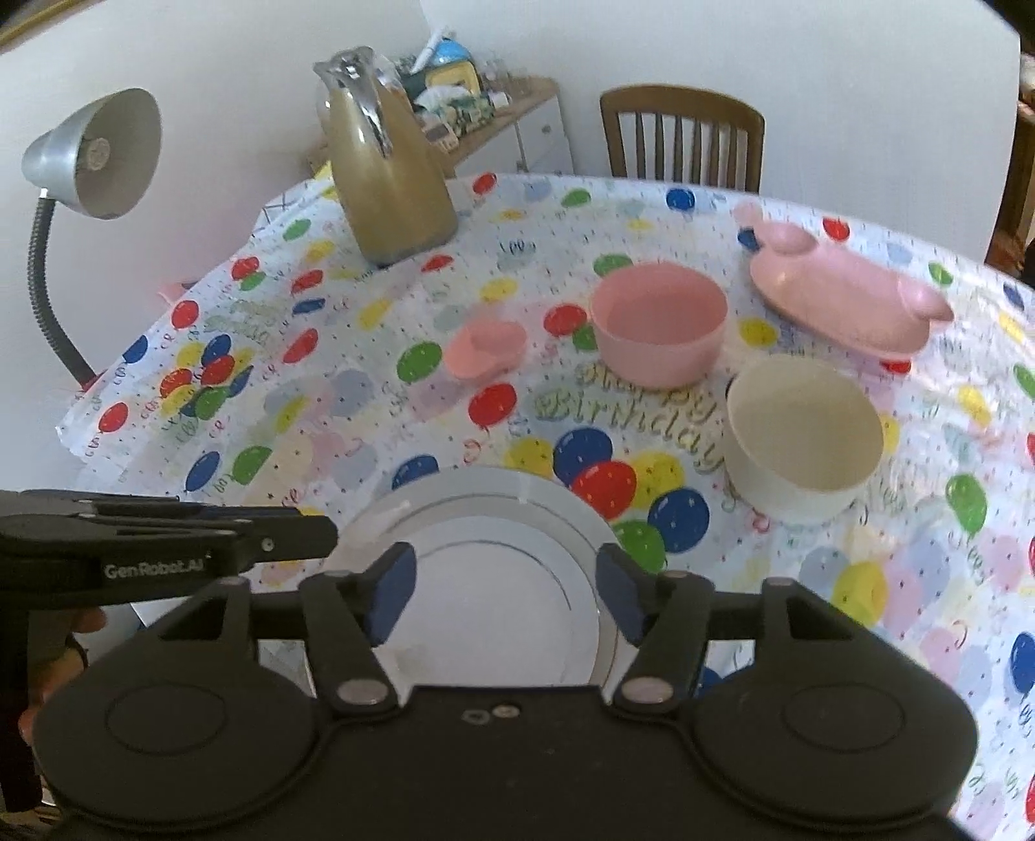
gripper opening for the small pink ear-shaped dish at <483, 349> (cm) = 7.5
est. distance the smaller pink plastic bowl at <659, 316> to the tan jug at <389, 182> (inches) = 13.8
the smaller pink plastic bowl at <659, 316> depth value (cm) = 38.8
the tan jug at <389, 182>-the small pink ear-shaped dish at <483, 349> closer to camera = small pink ear-shaped dish
